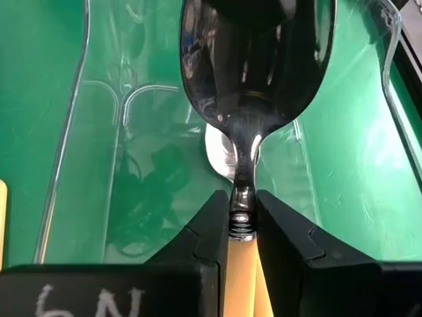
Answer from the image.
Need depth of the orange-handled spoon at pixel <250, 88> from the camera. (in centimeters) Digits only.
9.4
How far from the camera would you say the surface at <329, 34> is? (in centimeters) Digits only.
8.9
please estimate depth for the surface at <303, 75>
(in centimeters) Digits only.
9.3
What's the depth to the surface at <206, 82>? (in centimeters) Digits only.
9.6
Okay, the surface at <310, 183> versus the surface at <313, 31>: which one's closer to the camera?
surface at <313, 31>
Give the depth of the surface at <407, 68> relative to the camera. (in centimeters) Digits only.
30.2
